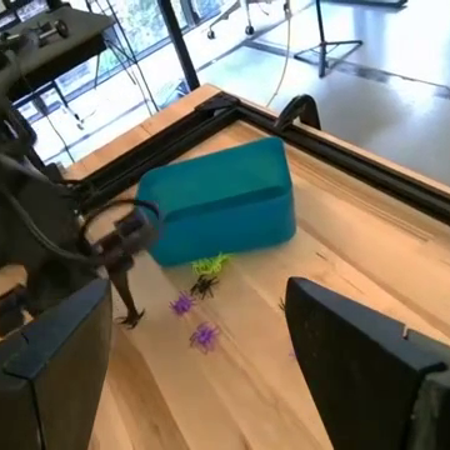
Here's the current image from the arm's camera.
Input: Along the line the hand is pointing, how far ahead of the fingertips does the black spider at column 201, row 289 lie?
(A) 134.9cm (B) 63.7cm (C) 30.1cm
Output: C
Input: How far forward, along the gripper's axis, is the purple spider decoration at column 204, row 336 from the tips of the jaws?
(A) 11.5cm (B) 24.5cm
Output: B
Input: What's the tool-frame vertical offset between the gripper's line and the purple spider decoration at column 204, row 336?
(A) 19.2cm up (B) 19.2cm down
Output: B
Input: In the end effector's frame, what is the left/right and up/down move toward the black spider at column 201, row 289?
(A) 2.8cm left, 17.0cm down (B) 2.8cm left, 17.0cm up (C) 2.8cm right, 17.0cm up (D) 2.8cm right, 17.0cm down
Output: D
